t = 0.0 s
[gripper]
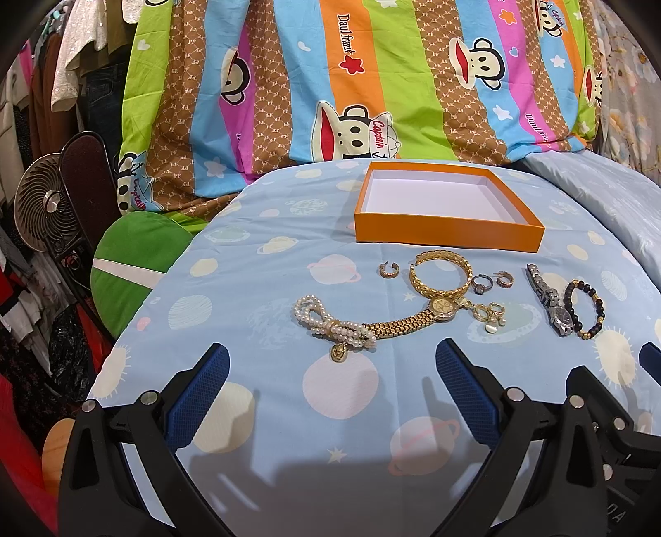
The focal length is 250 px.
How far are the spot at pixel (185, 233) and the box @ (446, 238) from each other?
approx. 51.9 cm
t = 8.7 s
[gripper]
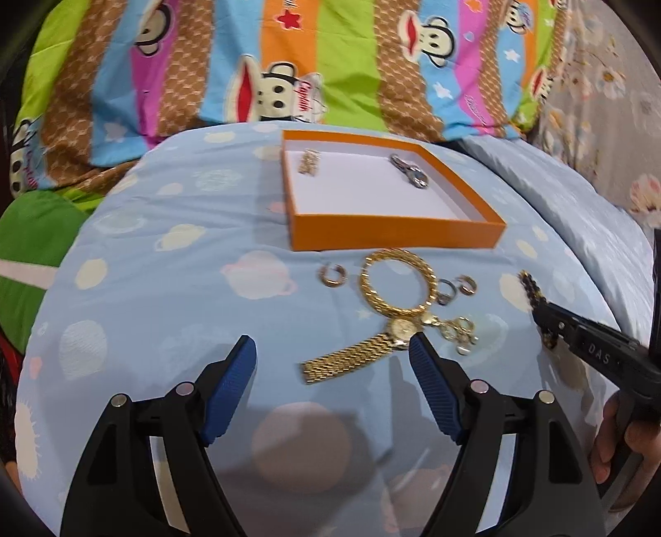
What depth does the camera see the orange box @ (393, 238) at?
approx. 19.0 cm
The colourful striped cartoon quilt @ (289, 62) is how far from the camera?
approx. 40.7 cm
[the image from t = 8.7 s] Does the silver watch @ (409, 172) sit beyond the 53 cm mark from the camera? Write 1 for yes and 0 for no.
0
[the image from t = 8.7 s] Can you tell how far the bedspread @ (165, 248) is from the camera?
approx. 16.8 cm
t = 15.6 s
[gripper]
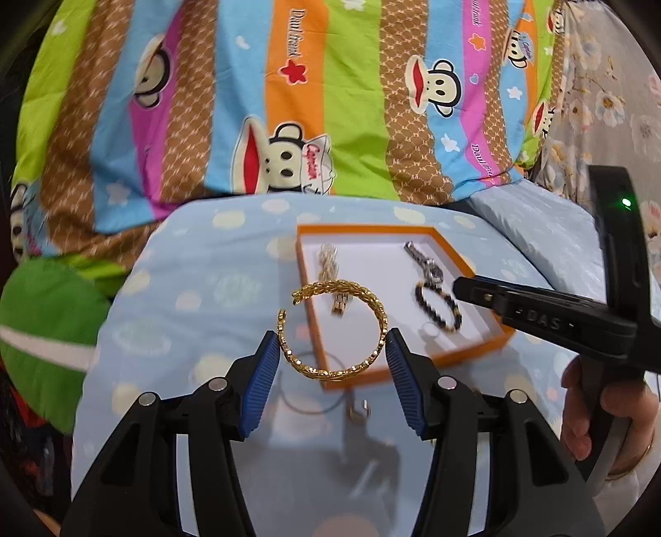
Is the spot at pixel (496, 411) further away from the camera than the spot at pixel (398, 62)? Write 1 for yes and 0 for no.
0
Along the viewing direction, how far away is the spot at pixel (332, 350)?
approx. 21.9 cm
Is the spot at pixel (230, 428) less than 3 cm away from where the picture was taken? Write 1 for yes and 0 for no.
0
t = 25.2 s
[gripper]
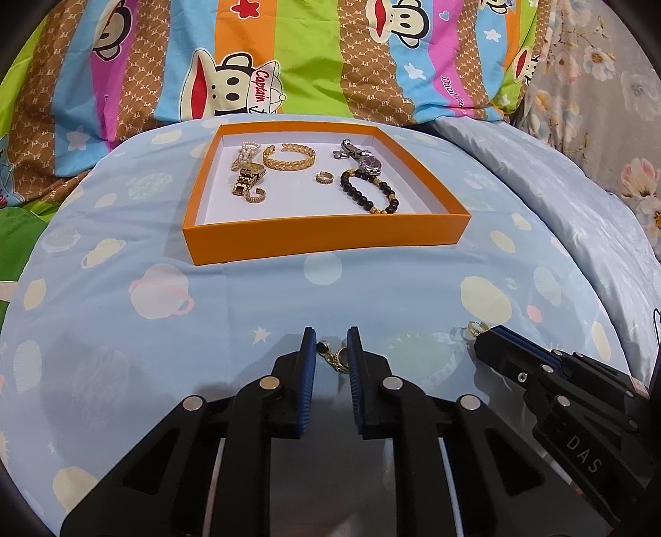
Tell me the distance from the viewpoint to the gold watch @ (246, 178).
approx. 20.5 cm
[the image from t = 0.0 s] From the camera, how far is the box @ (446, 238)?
approx. 22.9 cm
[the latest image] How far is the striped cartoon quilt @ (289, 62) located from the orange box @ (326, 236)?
approx. 47.4 cm
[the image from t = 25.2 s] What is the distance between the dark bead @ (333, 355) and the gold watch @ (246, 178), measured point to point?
approx. 16.5 cm
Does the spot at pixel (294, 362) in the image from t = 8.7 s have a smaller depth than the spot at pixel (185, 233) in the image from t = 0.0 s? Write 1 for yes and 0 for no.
1
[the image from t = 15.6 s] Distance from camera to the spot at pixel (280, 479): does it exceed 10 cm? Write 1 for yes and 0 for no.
1
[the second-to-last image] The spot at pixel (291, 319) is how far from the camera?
approx. 23.9 cm
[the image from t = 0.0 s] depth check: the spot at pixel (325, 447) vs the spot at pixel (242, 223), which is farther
the spot at pixel (242, 223)
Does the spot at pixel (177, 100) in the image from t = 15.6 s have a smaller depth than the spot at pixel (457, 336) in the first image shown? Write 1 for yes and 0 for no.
0
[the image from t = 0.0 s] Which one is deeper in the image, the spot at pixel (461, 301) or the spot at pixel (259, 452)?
the spot at pixel (461, 301)
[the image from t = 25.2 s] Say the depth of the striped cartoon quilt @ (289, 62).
approx. 39.2 cm
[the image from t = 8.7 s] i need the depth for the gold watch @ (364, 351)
approx. 13.7 cm
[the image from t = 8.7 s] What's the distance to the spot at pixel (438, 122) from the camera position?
approx. 47.9 cm
